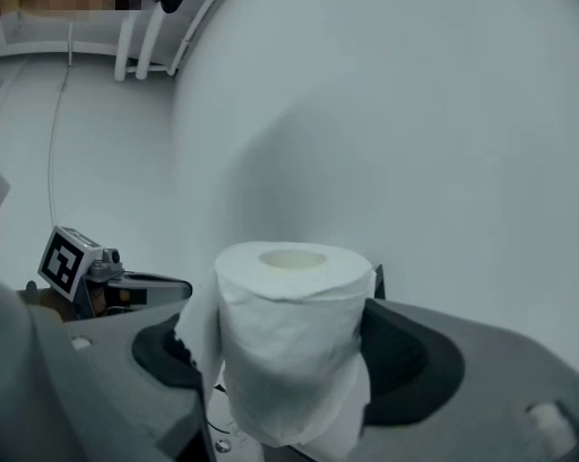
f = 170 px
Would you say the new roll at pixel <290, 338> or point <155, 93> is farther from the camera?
point <155, 93>
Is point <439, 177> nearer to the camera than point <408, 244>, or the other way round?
point <439, 177>
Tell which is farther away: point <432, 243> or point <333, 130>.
point <333, 130>
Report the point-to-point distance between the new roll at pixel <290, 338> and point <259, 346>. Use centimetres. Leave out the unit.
1.5
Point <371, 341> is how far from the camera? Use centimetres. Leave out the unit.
6.9
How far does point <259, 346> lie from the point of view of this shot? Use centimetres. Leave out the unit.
6.4
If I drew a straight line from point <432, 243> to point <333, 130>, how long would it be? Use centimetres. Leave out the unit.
20.8
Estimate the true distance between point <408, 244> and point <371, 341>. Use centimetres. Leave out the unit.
16.7
